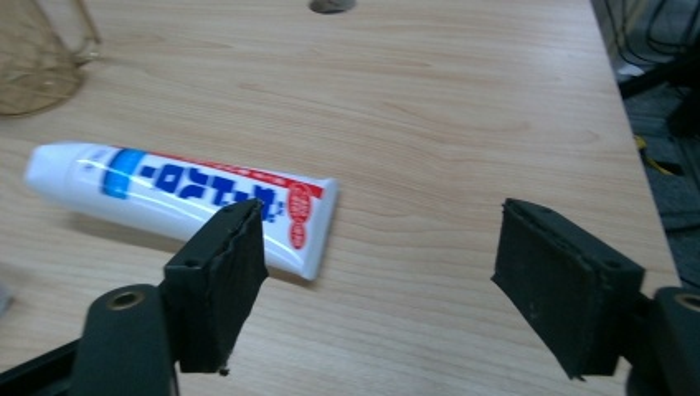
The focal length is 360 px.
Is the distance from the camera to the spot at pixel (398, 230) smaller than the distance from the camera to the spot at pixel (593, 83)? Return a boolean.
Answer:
True
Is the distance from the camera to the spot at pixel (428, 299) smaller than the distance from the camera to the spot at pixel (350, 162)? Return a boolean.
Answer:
True
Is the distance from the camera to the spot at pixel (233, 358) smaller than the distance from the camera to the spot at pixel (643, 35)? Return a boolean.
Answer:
True
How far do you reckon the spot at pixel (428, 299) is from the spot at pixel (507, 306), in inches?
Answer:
1.4 inches.
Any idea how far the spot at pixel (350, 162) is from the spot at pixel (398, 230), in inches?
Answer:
2.2 inches.
